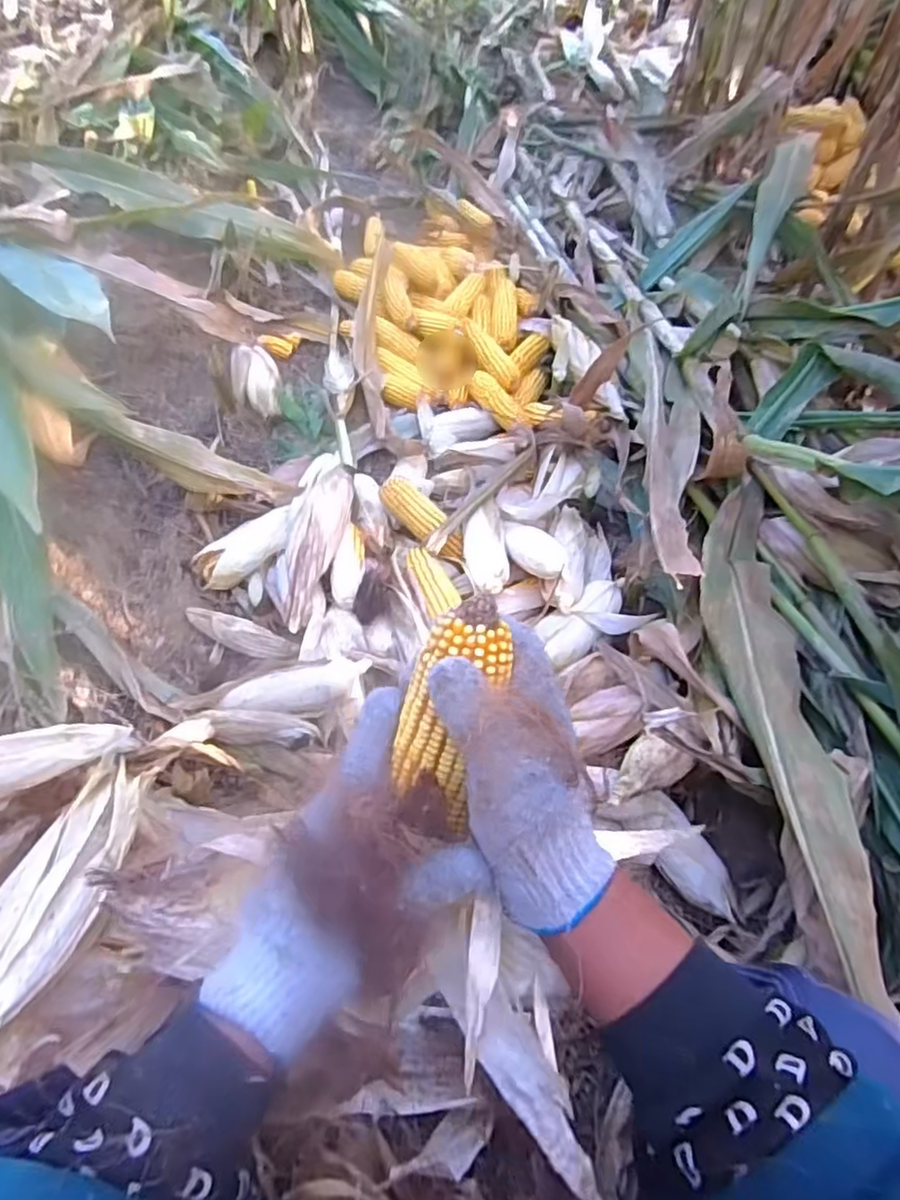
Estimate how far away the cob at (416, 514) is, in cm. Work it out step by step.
Opposite edges: (381, 485), (462, 558)
Actual span ~ 17.6 cm
Apparent span = sqrt((462 - 381)**2 + (558 - 485)**2) = 109 px
Focal length ~ 650 px
Distance = focal length * actual span / apparent span = 650 * 17.6 / 109 = 105.0 cm
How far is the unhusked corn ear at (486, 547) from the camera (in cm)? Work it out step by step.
Opposite edges: (480, 506), (496, 595)
Actual span ~ 14.1 cm
Apparent span = sqrt((496 - 480)**2 + (595 - 506)**2) = 90 px
Distance = focal length * actual span / apparent span = 650 * 14.1 / 90 = 101.8 cm
